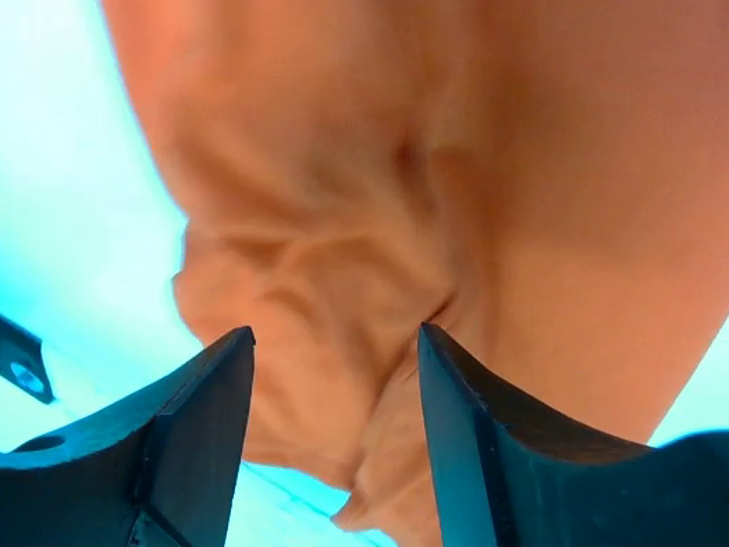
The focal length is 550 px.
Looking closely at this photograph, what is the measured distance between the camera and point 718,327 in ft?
0.496

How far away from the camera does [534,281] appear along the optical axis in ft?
0.558

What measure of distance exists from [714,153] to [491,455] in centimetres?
10.0

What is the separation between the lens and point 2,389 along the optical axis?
48.0 centimetres

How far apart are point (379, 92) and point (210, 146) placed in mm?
69

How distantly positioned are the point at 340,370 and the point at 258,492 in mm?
175

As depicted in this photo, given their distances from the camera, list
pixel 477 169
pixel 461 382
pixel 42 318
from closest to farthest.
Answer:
pixel 461 382, pixel 477 169, pixel 42 318

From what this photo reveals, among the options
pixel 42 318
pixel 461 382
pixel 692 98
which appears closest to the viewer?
pixel 461 382

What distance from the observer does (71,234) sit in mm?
279

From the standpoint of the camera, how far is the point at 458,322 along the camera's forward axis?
0.189 metres

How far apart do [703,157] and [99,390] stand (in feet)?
1.258

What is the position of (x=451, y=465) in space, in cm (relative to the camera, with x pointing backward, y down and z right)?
(-9.8, 3.4, 1.5)

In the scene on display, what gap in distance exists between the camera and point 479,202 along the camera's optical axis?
16.2 centimetres

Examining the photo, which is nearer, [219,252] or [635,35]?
[635,35]

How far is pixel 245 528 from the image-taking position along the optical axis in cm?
41.3

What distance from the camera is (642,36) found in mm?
121

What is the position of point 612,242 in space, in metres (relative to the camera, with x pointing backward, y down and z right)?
(-0.151, -0.008, 0.068)

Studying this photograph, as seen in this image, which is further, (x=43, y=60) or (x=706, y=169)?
(x=43, y=60)

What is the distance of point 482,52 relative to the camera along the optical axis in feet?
0.450

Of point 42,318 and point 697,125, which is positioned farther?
point 42,318

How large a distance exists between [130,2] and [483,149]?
124mm

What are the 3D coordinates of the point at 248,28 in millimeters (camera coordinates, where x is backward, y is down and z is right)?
(-159, -72, -34)

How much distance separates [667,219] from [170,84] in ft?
0.518
